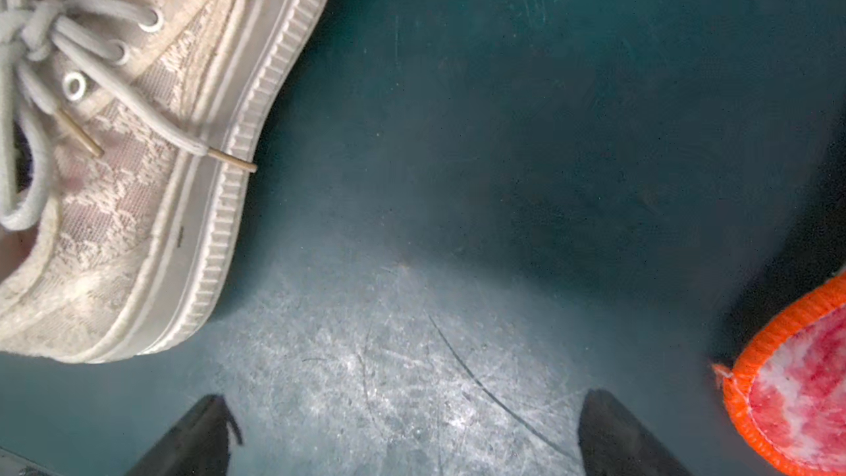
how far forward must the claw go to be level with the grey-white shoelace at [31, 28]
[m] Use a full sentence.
The fingertips would draw level with the grey-white shoelace at [31, 28] after a forward move of 0.091 meters.
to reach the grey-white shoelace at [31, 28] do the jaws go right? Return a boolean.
false
